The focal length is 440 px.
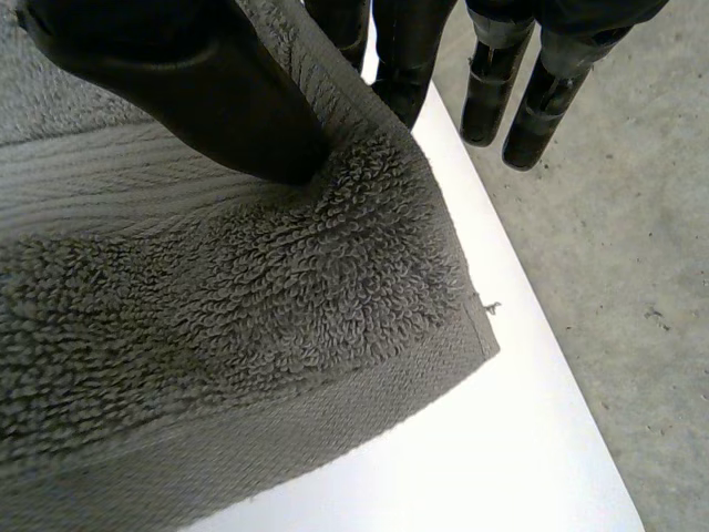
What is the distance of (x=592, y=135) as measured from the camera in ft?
1.610

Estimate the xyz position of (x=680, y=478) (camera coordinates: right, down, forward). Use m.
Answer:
(0.350, 0.229, 0.459)

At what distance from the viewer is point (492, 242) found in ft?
1.679

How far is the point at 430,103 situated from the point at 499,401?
378 mm

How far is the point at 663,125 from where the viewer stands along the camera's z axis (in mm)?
450

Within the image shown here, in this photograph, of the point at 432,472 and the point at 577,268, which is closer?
the point at 432,472

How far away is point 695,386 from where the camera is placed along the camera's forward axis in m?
0.446

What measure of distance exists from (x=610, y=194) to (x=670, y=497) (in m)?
0.332

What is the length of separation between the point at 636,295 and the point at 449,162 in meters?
0.255

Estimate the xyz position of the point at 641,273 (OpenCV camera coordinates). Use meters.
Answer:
(0.316, 0.012, 0.470)

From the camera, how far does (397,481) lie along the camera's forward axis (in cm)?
26.4

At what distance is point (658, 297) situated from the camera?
46.2 cm

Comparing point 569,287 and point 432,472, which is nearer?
point 432,472

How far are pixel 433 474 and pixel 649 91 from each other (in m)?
0.446

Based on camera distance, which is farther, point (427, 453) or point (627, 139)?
point (627, 139)

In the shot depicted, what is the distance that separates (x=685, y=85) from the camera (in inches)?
17.19

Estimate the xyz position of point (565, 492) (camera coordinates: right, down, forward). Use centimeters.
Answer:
(19.1, 20.5, 38.5)

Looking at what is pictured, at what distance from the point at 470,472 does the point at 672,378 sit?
0.985 ft

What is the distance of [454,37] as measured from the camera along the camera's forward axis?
1.915ft

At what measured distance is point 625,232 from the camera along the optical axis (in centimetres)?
47.7

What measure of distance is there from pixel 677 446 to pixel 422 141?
427mm
